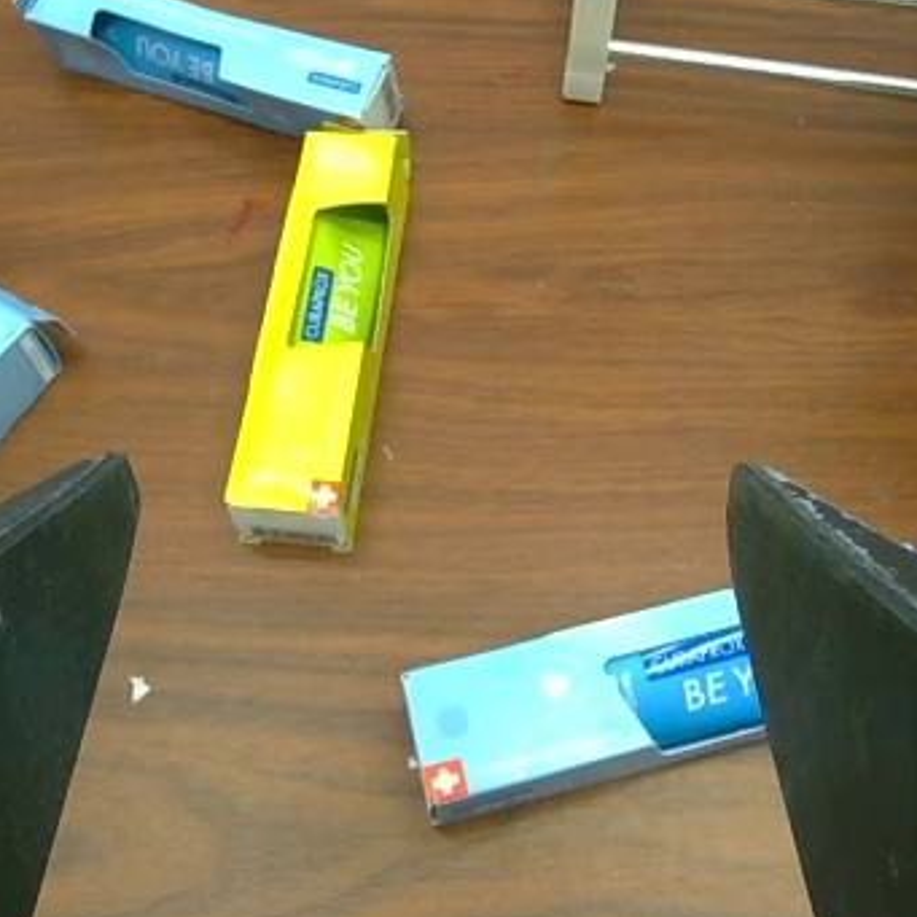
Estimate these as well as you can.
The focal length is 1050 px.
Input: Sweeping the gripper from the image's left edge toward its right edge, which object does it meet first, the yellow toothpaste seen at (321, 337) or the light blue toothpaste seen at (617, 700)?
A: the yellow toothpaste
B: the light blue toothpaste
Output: A
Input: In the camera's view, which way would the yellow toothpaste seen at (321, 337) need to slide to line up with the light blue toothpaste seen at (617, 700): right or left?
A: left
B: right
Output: B
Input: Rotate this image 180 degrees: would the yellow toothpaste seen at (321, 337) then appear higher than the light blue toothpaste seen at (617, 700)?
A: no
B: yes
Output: A
